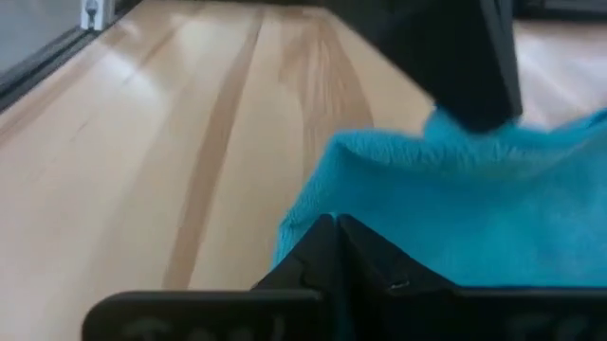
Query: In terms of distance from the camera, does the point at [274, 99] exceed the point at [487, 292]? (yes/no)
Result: Yes
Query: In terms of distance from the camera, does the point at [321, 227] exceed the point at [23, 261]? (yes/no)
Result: No
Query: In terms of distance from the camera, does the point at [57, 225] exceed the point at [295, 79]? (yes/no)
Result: No
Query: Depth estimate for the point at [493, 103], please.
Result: Looks like 7.6cm.
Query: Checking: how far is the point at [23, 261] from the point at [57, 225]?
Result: Estimated: 1.8cm.
